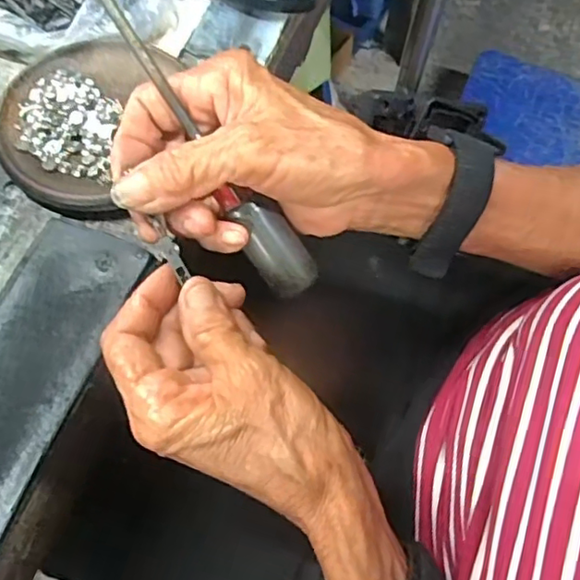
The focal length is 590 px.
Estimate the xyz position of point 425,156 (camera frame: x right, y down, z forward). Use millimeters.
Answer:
(57, -56, 251)

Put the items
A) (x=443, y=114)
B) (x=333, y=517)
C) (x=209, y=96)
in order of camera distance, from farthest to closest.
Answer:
(x=443, y=114) → (x=209, y=96) → (x=333, y=517)

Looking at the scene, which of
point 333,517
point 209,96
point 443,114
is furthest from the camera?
point 443,114

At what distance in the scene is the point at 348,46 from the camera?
125.4 cm

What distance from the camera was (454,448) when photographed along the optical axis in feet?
0.989

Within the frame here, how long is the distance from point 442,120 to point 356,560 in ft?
0.655

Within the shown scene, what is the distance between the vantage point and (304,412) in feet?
0.719

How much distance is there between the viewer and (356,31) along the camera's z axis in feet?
4.048

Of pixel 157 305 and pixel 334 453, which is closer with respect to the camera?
pixel 334 453

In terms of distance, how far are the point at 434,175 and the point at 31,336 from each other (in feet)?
0.644

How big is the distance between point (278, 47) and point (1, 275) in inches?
8.62

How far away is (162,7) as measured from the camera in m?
0.380

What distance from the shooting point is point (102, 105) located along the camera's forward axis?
347mm

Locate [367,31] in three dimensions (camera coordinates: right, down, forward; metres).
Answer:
(0.159, -0.527, 1.238)

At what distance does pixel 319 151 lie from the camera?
23.0 centimetres

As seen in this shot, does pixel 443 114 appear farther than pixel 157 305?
Yes

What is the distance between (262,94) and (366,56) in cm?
112.5

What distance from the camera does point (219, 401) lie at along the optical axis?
220mm

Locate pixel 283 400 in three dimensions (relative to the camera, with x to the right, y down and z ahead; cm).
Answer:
(-0.2, 4.1, 21.7)

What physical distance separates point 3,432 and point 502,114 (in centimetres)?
101.2

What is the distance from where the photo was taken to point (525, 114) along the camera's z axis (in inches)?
41.38

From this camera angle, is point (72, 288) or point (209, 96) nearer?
point (209, 96)

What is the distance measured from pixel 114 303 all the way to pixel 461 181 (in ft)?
0.559
